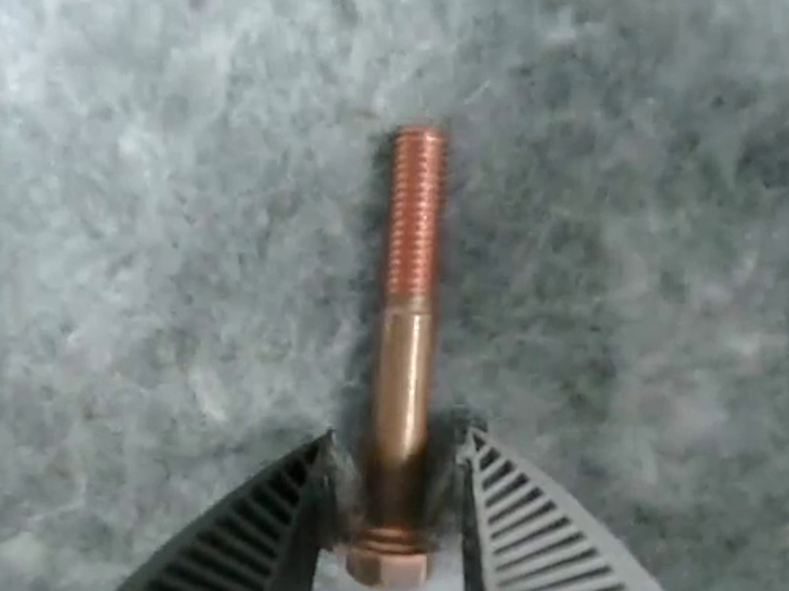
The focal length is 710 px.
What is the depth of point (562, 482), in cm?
12.3
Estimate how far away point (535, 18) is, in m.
0.110
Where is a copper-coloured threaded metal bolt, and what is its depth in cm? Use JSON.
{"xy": [408, 325], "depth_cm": 11.5}
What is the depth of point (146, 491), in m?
0.131
